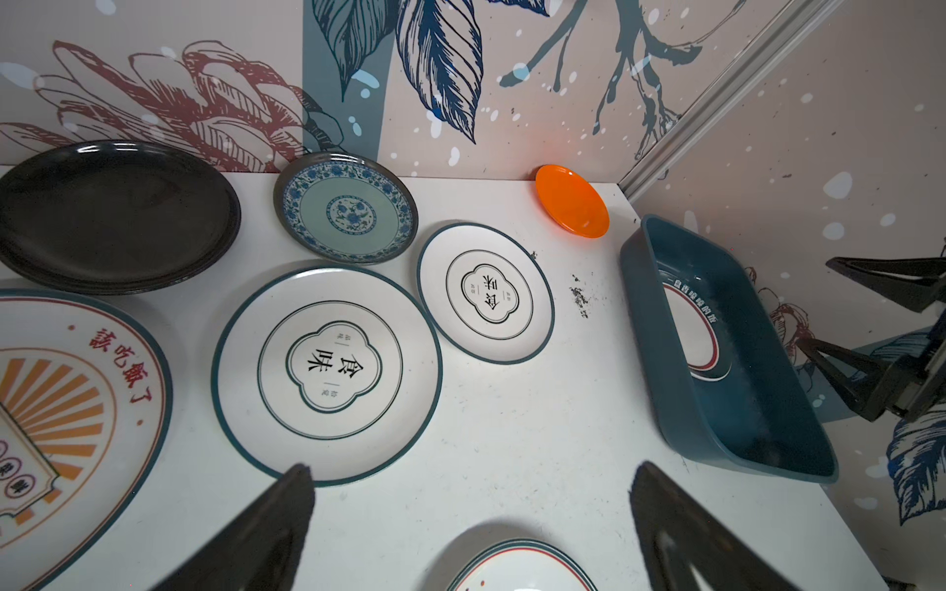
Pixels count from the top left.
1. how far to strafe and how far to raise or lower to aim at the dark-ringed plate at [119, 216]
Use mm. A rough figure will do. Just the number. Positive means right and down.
[-290, -14]
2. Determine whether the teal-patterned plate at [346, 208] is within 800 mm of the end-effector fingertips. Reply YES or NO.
YES.
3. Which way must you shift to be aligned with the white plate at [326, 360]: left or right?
left
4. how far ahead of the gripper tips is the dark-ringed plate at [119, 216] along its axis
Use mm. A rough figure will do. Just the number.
215
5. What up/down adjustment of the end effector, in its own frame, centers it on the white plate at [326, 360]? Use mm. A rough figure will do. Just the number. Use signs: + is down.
99
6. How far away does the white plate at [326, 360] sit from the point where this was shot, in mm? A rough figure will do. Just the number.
296
